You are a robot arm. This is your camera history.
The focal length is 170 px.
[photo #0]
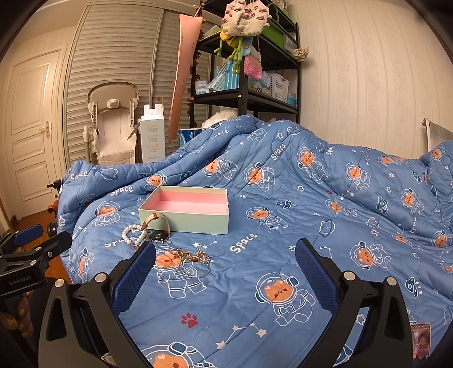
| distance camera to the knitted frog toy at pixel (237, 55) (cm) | 66.0 |
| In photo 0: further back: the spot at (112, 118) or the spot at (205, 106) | spot at (205, 106) |
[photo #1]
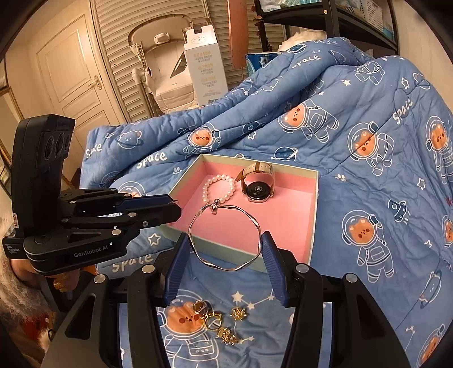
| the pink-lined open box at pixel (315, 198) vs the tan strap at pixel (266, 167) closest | pink-lined open box |
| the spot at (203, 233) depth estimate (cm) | 24.2 |
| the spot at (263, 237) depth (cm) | 11.3 |
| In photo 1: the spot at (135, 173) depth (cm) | 32.2 |
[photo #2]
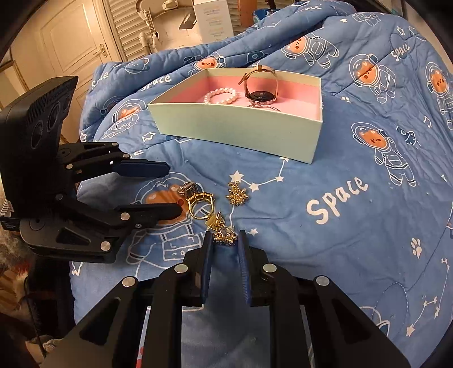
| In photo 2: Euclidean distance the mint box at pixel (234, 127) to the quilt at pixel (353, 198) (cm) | 13.0 |
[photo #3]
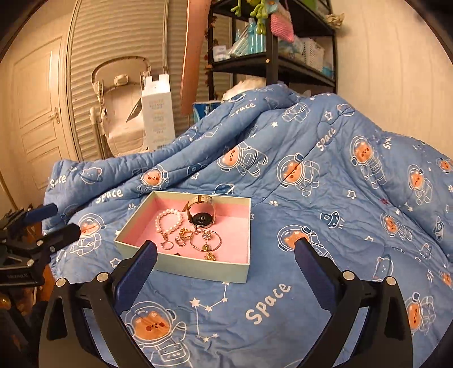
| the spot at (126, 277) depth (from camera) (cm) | 6.6 |
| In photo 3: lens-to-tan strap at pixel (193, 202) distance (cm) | 29.7 |
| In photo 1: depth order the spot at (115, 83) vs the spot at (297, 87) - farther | spot at (115, 83) |
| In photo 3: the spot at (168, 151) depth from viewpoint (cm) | 43.7 |
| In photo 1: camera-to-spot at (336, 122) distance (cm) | 24.5 |
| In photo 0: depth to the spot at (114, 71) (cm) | 103.7 |
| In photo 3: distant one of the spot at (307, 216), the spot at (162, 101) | spot at (162, 101) |
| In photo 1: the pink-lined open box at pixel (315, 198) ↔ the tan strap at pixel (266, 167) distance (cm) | 8.0 |
